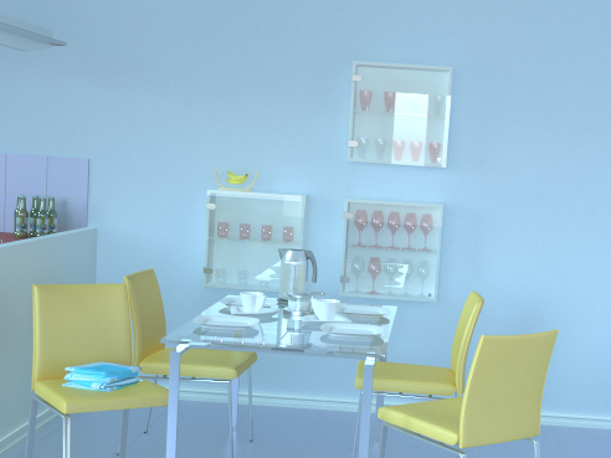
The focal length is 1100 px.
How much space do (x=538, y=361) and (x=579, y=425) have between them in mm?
1776

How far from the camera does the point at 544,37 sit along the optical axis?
5.04 metres

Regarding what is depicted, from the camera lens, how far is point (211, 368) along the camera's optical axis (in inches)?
168

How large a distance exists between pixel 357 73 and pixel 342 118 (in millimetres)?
265

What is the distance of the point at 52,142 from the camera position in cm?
534

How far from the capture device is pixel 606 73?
16.5ft

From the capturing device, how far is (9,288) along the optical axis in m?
4.29

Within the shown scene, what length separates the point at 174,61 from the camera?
5.25 m

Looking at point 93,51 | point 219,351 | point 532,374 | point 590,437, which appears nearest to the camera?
point 532,374

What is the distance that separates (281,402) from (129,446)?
991 mm

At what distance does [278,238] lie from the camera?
5.08 meters

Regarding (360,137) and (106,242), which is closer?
(360,137)

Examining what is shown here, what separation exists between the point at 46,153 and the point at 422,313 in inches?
75.9

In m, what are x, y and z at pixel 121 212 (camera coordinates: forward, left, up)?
(5.33, 0.87, 0.07)

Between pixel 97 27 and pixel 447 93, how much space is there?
1664 mm

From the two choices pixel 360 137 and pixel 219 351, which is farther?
pixel 360 137

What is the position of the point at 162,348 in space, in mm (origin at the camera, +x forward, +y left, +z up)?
(4631, 591, -497)

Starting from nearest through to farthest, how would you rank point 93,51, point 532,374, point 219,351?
1. point 532,374
2. point 219,351
3. point 93,51

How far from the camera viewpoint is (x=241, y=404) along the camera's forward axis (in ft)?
17.4

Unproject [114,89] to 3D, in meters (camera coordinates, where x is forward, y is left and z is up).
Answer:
(5.29, 0.88, 0.65)

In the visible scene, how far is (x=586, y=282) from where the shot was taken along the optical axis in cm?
509

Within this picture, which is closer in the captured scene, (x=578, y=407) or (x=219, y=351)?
(x=219, y=351)

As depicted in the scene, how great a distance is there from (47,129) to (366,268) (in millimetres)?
1646
